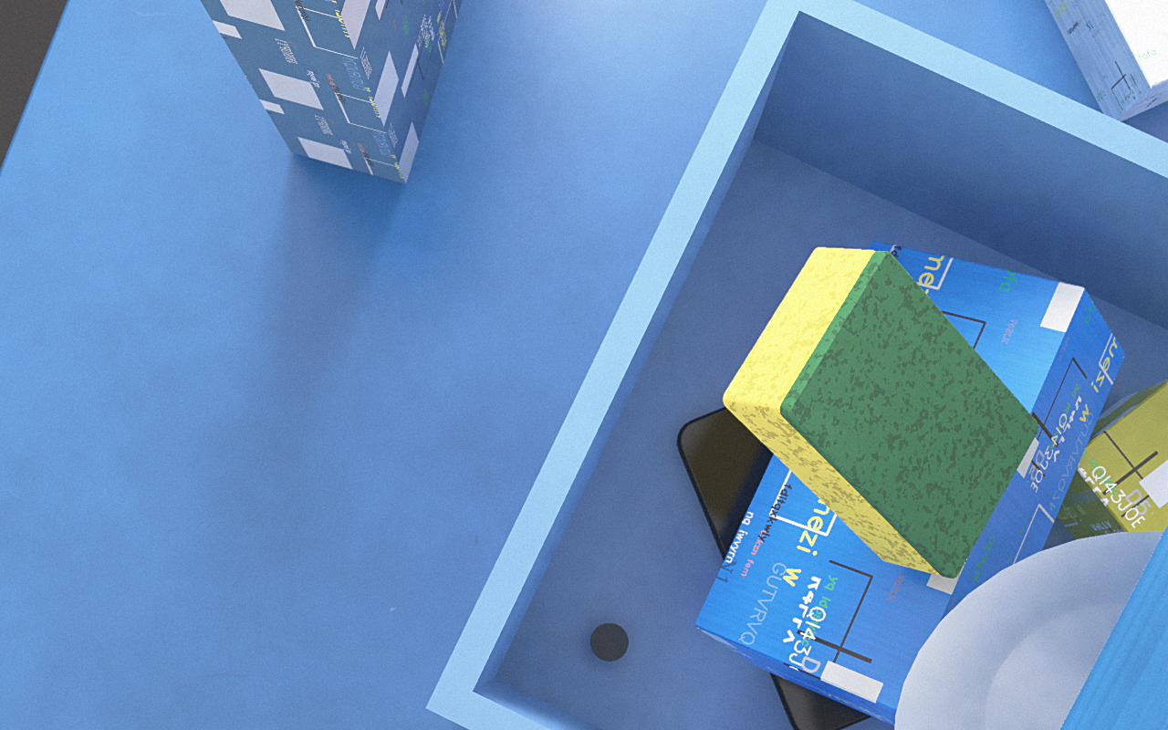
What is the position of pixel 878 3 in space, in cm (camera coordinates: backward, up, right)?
(-80.6, 17.3, 14.1)

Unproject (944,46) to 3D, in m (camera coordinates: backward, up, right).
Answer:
(-0.626, 0.118, 0.134)

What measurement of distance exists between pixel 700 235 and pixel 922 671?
20.4cm

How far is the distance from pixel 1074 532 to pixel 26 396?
0.481 m

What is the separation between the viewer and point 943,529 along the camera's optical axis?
60.7 cm

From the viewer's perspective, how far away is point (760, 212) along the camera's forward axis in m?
0.787

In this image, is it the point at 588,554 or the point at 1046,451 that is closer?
the point at 1046,451

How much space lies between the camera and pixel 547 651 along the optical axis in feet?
2.479

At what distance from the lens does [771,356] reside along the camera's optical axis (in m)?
0.584

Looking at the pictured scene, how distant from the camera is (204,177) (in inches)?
31.16

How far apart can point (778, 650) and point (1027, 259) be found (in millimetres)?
235

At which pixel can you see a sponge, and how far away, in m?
(883,410), 0.584 m

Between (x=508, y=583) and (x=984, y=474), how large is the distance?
17.8 centimetres

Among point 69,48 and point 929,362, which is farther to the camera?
point 69,48

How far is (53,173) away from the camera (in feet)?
2.596

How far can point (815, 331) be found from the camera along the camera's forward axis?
0.576 m

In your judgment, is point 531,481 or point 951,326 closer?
point 951,326

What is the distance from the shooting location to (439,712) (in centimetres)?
58.8
